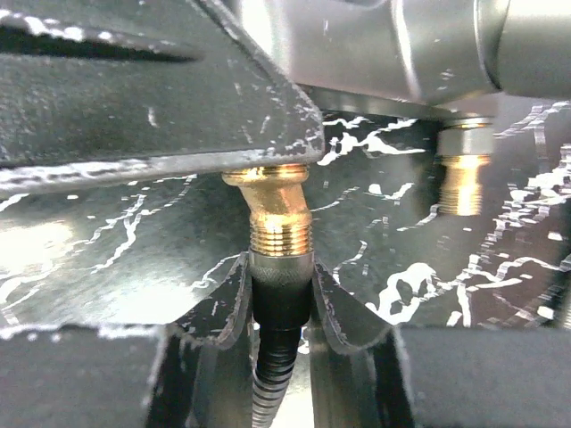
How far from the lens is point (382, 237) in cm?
20.3

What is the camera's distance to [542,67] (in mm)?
99

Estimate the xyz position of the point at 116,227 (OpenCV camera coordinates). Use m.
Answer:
(-0.088, 0.005, 0.177)

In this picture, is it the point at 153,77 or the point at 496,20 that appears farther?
the point at 496,20

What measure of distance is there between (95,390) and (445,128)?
209mm

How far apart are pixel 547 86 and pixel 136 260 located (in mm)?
183

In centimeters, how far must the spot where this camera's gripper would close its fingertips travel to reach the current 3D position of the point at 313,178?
6.5

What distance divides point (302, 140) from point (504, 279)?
194 mm

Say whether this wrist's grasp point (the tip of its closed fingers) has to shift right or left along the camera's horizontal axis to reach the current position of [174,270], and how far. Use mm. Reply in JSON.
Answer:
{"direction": "left", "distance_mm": 58}

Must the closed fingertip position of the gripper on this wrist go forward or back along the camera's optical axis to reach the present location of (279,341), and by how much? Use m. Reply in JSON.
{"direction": "back", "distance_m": 0.038}

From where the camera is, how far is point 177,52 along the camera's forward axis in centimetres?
6.6

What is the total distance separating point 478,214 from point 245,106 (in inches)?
7.46

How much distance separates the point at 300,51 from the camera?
8.7cm

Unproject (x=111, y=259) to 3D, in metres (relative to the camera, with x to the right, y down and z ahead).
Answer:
(-0.090, 0.021, 0.176)

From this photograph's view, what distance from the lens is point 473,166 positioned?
0.617 ft

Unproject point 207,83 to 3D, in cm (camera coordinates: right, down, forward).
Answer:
(-1.7, -2.7, 7.1)

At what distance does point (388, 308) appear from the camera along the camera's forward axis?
0.659 feet

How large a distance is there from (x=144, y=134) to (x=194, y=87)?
14 millimetres

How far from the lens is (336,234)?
0.20 metres

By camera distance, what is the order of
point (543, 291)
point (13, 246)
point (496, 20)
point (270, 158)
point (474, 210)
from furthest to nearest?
1. point (543, 291)
2. point (474, 210)
3. point (13, 246)
4. point (496, 20)
5. point (270, 158)

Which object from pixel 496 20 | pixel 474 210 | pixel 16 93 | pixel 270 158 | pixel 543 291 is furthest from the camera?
pixel 543 291

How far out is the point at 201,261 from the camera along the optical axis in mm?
184

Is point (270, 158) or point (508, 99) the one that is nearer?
point (270, 158)

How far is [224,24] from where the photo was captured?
0.07 meters

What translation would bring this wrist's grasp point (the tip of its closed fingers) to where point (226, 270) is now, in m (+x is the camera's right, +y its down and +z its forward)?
(-0.032, 0.009, 0.036)

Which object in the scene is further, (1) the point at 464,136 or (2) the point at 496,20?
(1) the point at 464,136

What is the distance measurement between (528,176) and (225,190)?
0.19 m
